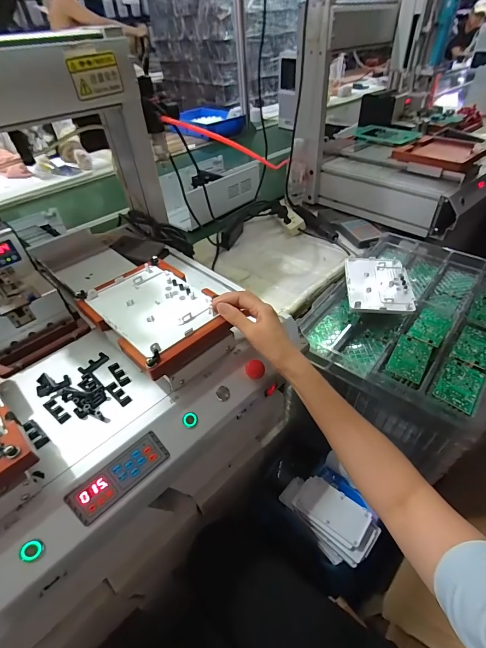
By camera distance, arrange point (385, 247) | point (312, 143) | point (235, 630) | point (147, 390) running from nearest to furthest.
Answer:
point (147, 390) → point (235, 630) → point (385, 247) → point (312, 143)

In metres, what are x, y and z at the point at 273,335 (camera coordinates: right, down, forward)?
(0.043, 0.017, 0.444)

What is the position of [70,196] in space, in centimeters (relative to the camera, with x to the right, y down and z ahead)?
(-93.9, -68.5, 187.0)

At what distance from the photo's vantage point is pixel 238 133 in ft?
6.281

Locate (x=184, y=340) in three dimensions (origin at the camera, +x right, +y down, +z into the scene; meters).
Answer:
(-0.078, 0.024, 0.437)

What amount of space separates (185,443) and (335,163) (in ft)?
3.263

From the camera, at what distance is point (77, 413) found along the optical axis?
0.428 meters

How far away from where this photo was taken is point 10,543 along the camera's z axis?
332 mm

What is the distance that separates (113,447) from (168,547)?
38.9cm

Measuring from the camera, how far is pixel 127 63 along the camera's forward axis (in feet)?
1.869

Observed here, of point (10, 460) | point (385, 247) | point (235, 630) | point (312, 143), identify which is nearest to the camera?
point (10, 460)

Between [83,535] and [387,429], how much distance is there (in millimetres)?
542

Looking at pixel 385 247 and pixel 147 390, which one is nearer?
pixel 147 390

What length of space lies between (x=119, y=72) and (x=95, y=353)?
458 millimetres

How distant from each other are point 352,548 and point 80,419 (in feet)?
1.733

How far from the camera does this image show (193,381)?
1.534 ft

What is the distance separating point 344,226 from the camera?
100.4 cm

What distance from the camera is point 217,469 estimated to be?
687 millimetres

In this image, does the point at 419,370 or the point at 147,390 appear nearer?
the point at 147,390

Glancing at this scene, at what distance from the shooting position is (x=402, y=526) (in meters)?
0.342

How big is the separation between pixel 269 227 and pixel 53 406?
33.86 inches

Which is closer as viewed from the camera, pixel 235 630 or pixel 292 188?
pixel 235 630

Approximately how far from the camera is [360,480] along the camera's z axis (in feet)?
1.271
